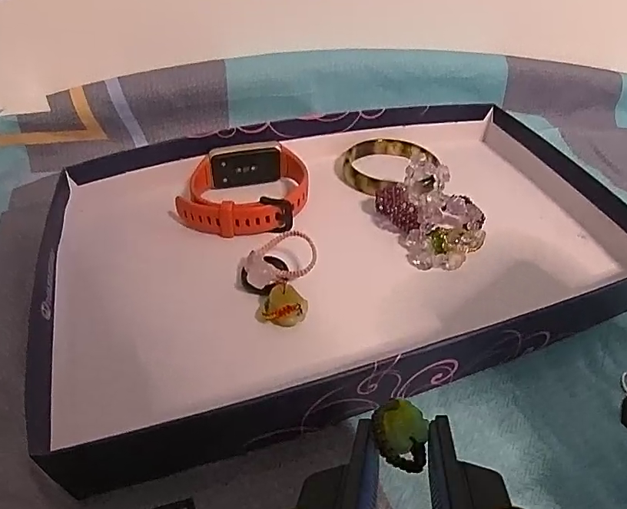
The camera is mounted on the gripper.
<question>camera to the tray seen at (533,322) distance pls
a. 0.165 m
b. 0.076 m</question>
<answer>a.</answer>
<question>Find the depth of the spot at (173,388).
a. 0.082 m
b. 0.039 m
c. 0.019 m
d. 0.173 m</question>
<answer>d.</answer>
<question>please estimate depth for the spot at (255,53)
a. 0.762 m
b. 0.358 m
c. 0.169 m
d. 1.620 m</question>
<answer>b.</answer>
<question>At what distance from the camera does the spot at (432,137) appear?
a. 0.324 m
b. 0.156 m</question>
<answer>a.</answer>
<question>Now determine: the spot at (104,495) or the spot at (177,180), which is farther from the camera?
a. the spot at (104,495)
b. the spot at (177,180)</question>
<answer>b.</answer>
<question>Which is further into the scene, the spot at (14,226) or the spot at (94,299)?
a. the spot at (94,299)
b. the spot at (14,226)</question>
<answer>b.</answer>
